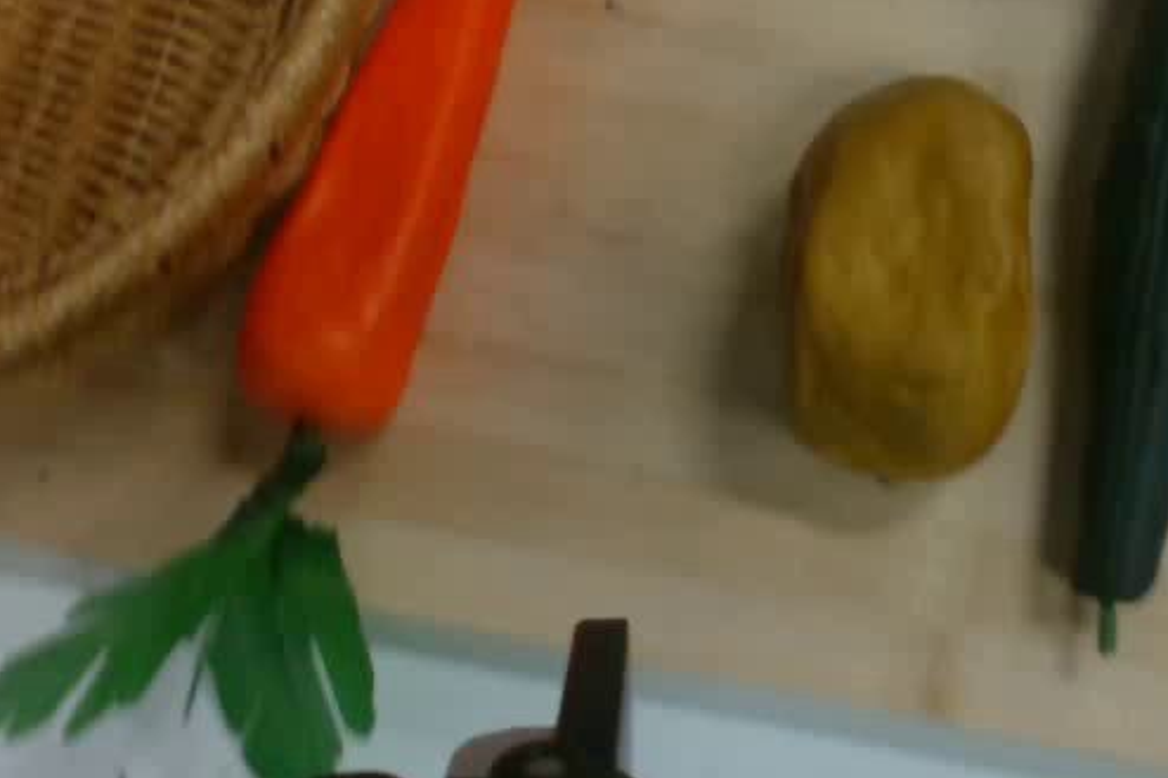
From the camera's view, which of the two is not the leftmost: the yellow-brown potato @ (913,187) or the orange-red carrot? the yellow-brown potato
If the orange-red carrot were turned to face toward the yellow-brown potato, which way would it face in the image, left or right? right
